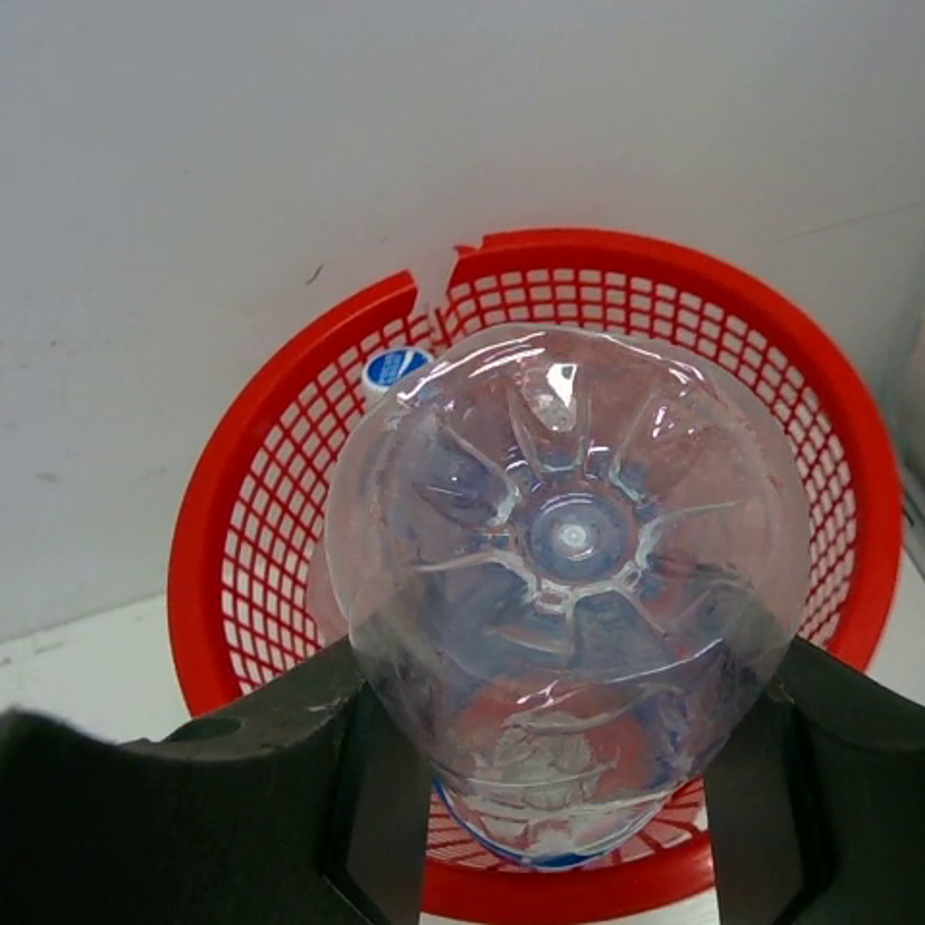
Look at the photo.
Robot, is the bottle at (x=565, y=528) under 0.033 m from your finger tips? No.
